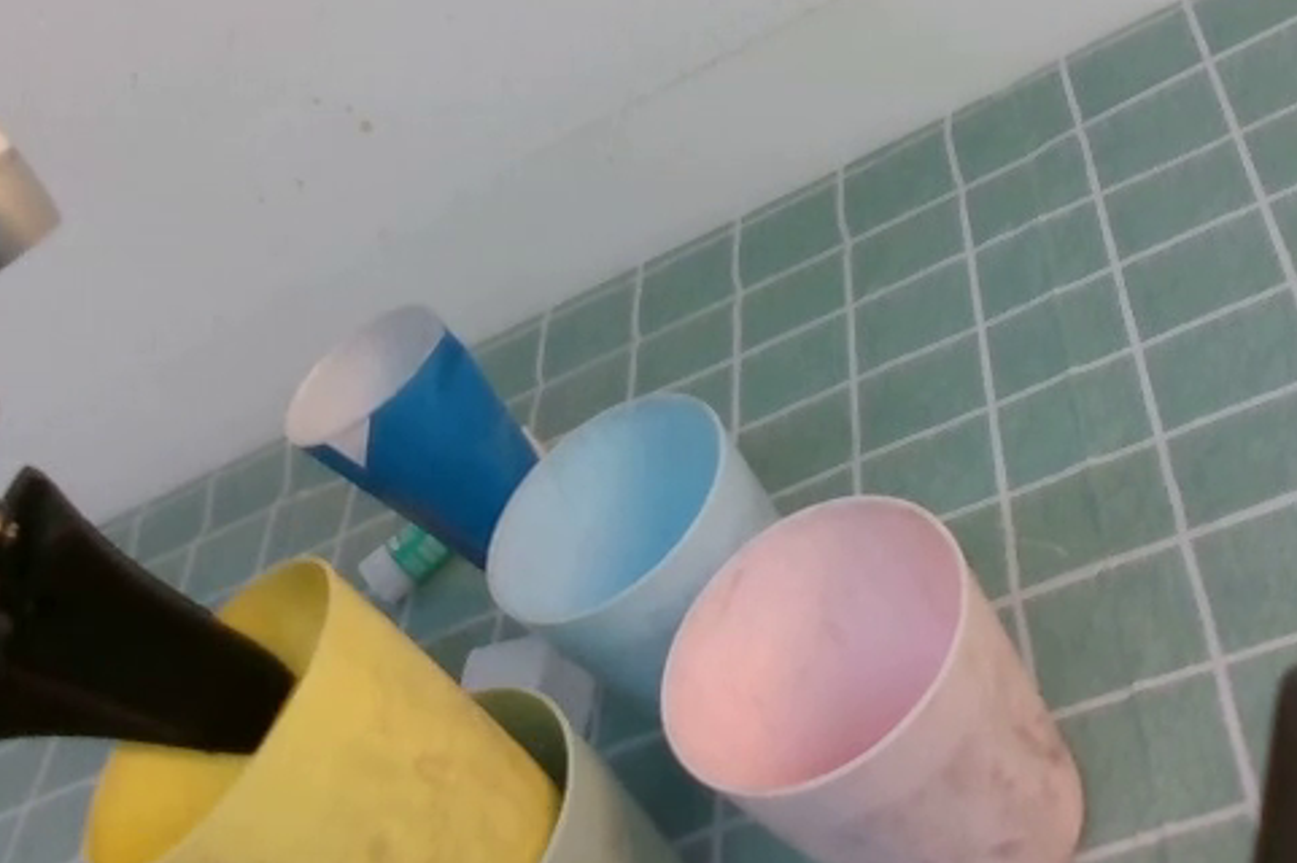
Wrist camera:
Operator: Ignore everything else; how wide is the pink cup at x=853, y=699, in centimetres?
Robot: It measures about 6.3 centimetres.
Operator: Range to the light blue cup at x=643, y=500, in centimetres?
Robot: It's roughly 43.9 centimetres from the lens.
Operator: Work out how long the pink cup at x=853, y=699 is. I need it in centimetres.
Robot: I'd say 9.5 centimetres.
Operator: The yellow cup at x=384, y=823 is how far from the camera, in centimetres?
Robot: That's 31.4 centimetres.
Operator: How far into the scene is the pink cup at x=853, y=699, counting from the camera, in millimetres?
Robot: I'd estimate 377 millimetres.
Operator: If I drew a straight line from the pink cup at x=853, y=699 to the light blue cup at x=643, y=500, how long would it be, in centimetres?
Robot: Around 9.0 centimetres, point to point.
